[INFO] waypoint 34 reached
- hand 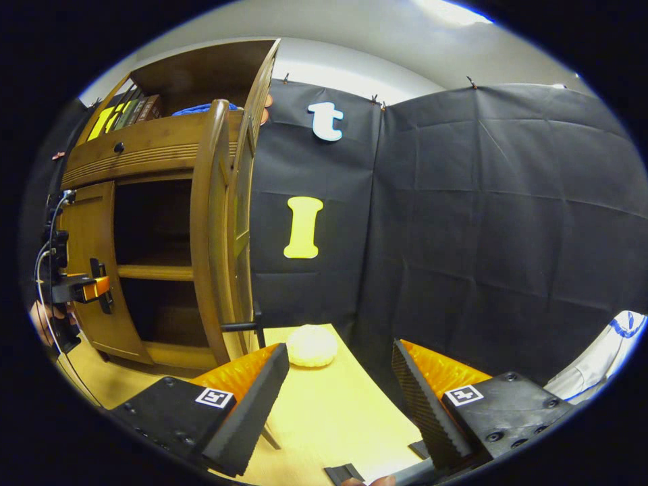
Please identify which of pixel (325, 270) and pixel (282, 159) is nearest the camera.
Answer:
Pixel (282, 159).
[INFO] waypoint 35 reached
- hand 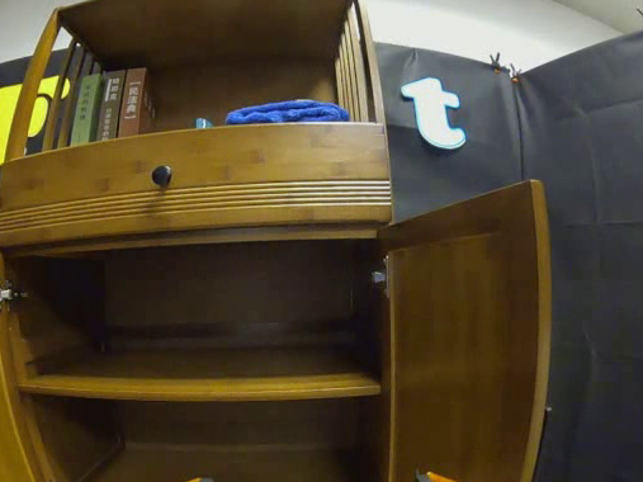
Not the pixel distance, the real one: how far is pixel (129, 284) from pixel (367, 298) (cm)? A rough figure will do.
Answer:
55 cm.
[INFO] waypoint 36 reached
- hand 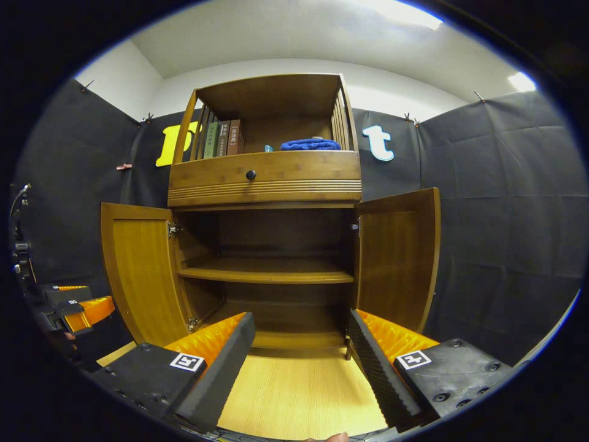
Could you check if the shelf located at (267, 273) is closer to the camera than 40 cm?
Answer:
No.
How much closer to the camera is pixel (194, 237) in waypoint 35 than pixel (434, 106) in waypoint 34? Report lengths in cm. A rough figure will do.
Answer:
31 cm.
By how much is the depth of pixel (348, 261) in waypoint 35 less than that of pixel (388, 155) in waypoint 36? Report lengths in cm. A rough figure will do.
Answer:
18 cm.
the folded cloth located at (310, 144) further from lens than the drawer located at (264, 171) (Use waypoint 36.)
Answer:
Yes.
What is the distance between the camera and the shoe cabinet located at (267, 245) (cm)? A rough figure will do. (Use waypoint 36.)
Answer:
91 cm.
